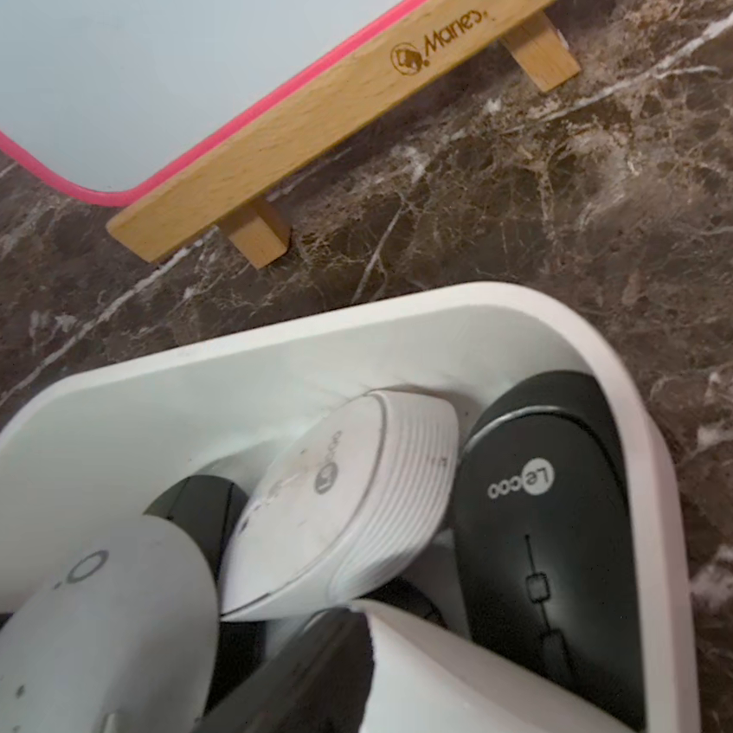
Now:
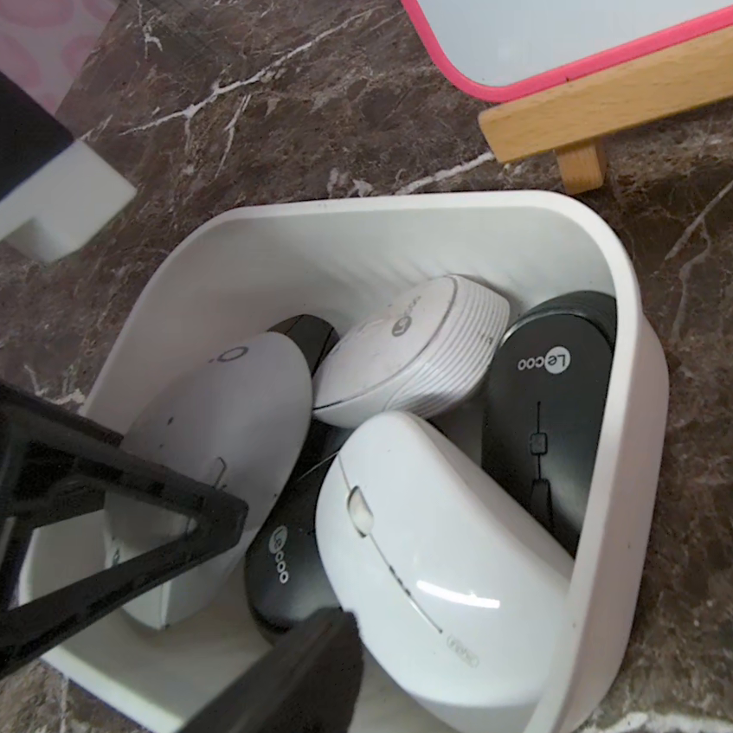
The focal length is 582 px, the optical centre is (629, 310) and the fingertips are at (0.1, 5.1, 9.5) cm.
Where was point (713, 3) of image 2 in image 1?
[293, 65]
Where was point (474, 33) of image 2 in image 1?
[78, 147]
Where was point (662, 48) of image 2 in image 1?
[255, 117]
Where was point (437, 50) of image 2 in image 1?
[42, 170]
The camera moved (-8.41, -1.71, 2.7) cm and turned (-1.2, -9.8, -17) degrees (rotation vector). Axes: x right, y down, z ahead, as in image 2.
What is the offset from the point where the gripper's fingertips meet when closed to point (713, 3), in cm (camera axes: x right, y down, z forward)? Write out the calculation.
In image 1: (293, 65)
Lens distortion: small
Without the rotation = (293, 65) rotated by (1.2, 9.8, 17) degrees = (491, -1)
Shift in x = 491 - 713 = -222 px
Pixels from centre = 491 - 629 = -138 px
Depth = (focal length * move right - pixels from centre * move ahead) / shift = (582 * (-8.41) - (-138) * 2.7) / (-222) = (-4894.62 - (-372.6)) / (-222) = -4522.02 / (-222) = 20.4 cm
Right of the camera ~ 3.0 cm
Down from the camera ~ -10.1 cm
Offset = (right, down, depth) - fingertips = (3.0, -10.1, 20.4) - (0.1, 5.1, 9.5) = (2.9, -15.2, 10.9) cm
If I closed now, would that point be between the fingertips? no
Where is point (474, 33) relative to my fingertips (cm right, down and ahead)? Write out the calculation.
In image 1: (78, 147)
Lens distortion: small
Without the rotation = (78, 147) rotated by (1.2, 9.8, 17) degrees = (299, 31)
Shift in x = 299 - 474 = -175 px
Pixels from centre = 299 - 629 = -330 px
Depth = (focal length * move right - pixels from centre * move ahead) / shift = (582 * (-8.41) - (-330) * 2.7) / (-175) = (-4894.62 - (-891)) / (-175) = -4003.62 / (-175) = 22.9 cm
Right of the camera ~ -6.1 cm
Down from the camera ~ -10.2 cm
Offset = (right, down, depth) - fingertips = (-6.1, -10.2, 22.9) - (0.1, 5.1, 9.5) = (-6.2, -15.3, 13.4) cm
If I closed now, would that point be between the fingertips? no
